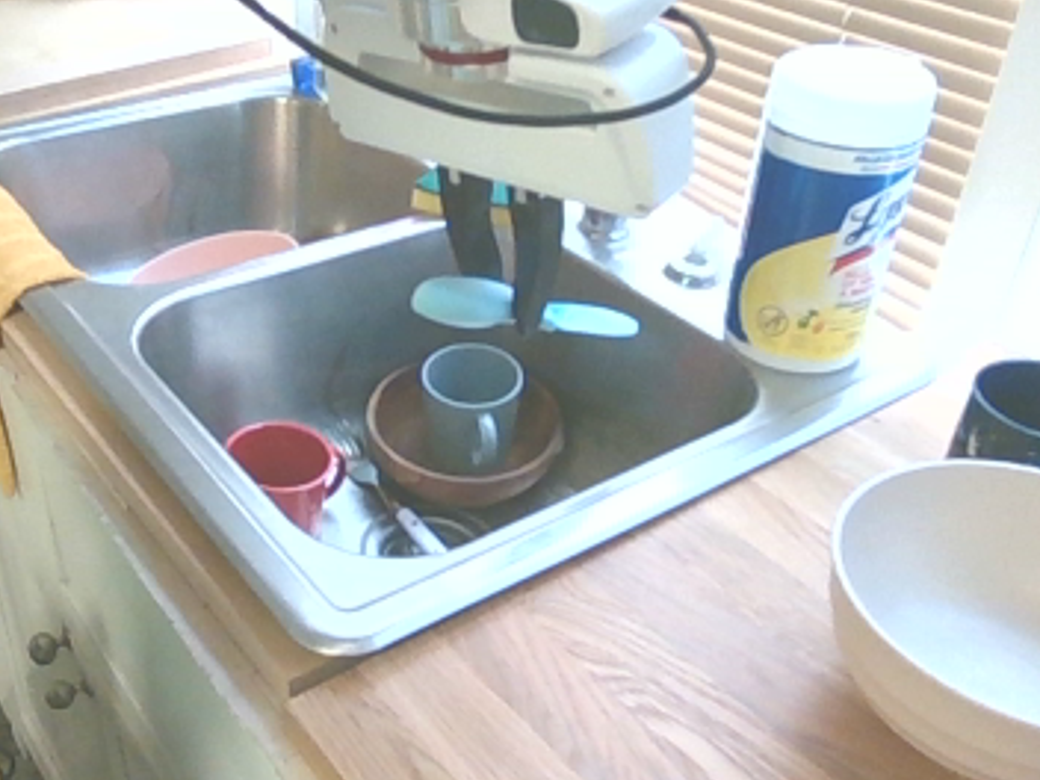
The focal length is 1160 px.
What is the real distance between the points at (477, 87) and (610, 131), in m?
0.076
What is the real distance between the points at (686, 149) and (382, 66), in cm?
16.1
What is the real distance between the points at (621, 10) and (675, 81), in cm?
4.5
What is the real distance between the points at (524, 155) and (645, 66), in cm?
7.9
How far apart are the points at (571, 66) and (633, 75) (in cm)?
2.6
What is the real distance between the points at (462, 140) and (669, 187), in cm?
10.9
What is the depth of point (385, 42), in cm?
56.3
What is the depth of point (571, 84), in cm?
49.7
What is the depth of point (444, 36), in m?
0.501
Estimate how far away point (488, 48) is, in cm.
51.1
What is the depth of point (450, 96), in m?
0.552
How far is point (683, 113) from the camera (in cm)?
49.7
